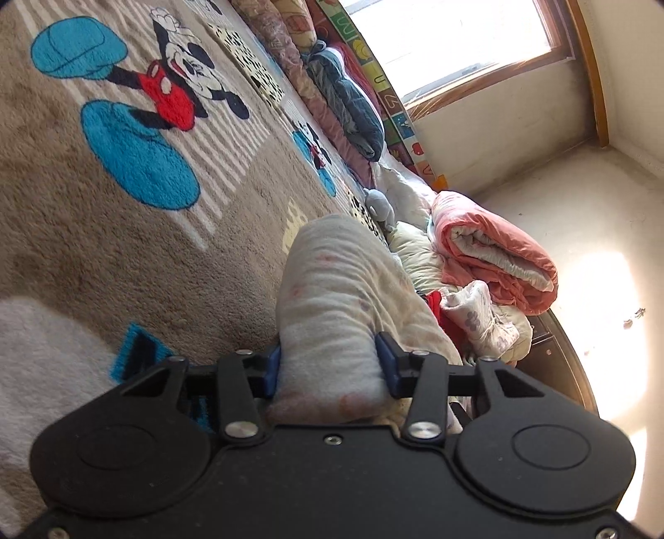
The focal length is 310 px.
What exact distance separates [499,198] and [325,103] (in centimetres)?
143.6

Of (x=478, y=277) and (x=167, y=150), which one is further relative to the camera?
(x=478, y=277)

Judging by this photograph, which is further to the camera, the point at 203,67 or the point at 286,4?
the point at 286,4

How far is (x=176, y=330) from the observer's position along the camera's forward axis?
0.498 ft

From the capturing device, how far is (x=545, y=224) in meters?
1.562

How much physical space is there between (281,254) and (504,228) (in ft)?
3.277

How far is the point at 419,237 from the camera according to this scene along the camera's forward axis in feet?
3.894

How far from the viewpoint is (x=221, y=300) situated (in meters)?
0.199

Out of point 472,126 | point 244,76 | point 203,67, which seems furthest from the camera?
point 472,126

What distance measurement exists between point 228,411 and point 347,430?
0.029m

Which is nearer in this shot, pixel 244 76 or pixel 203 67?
pixel 203 67

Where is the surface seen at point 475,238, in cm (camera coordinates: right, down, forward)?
(52.6, -10.8, 105.6)

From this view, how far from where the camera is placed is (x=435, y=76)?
1.621 metres

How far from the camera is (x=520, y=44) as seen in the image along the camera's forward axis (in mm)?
1377

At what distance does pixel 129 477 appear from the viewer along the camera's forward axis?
1.50 inches

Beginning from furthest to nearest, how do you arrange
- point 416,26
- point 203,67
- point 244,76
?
point 416,26 → point 244,76 → point 203,67

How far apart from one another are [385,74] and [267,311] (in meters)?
1.694

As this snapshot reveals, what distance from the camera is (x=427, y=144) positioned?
179.4 centimetres

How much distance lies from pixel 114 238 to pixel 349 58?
1617mm

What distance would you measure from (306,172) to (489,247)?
2.585 feet

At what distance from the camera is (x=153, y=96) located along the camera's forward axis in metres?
0.209

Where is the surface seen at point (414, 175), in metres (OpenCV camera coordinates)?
(0.477, -0.545, 1.728)

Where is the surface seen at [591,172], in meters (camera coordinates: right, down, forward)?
(1.829, -0.673, 1.543)
